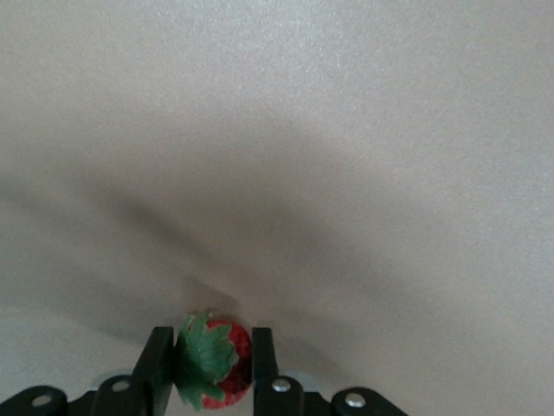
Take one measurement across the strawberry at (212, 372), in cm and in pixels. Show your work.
Physical span ≈ 3.0 cm
Edges: (212, 318), (212, 408)
Span in pixels = 408 - 318 = 90 px
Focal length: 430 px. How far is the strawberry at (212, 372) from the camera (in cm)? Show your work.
Depth = focal length · physical span / span in pixels = 430 · 3.0 / 90 = 14.3 cm
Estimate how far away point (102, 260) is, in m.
0.162
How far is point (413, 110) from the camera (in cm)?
14.8
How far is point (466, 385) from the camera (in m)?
0.172
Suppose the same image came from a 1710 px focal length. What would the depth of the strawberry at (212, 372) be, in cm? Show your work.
Depth = focal length · physical span / span in pixels = 1710 · 3.0 / 90 = 57.0 cm
